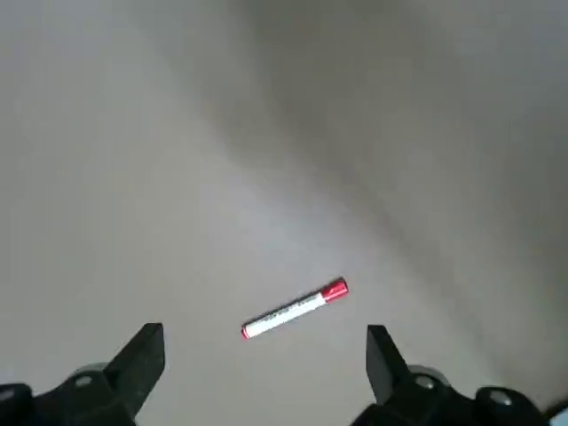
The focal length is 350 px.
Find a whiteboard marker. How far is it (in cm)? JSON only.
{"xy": [338, 288], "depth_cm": 41.6}
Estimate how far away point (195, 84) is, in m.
0.359
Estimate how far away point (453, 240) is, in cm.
40.4
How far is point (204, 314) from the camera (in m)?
0.430
